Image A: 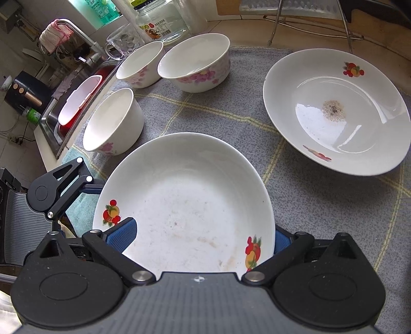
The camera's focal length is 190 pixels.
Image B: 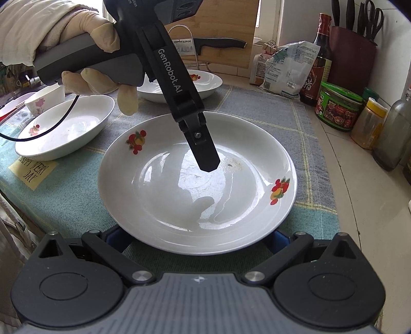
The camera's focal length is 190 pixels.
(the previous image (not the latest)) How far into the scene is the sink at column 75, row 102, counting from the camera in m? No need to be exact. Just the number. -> 0.55
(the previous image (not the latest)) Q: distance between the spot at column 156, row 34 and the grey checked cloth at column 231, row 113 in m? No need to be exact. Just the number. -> 0.33
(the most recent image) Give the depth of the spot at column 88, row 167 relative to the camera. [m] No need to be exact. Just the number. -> 0.20
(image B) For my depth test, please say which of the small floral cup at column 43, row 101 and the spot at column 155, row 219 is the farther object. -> small floral cup at column 43, row 101
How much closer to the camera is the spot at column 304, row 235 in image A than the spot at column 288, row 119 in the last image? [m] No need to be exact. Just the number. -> 0.22
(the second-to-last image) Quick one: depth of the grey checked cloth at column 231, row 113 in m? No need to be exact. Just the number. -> 0.22
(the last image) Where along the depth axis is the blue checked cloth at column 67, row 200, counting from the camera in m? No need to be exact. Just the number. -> 0.16
